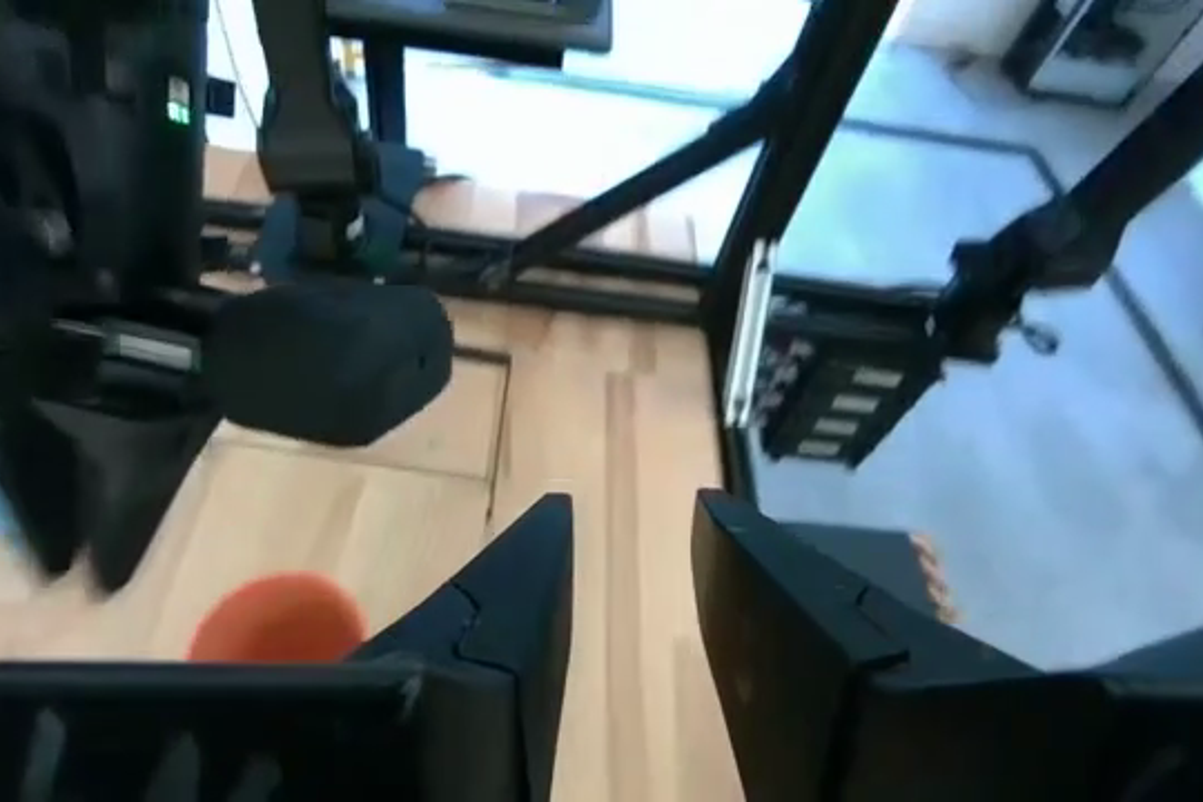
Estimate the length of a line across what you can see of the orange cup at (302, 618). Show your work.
True size ~ 7.1 cm
Edges: (206, 618), (362, 618)
Size in the image = 362 - 206 = 156 px
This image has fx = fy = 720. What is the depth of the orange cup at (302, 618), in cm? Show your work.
Distance from the camera = focal length * true size / size in the image = 720 * 7.1 / 156 = 32.8 cm
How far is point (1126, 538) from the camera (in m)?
1.626
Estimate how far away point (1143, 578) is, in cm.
156.4
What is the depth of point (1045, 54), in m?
2.667
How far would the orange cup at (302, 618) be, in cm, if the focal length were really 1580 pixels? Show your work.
Distance from the camera = focal length * true size / size in the image = 1580 * 7.1 / 156 = 71.9 cm
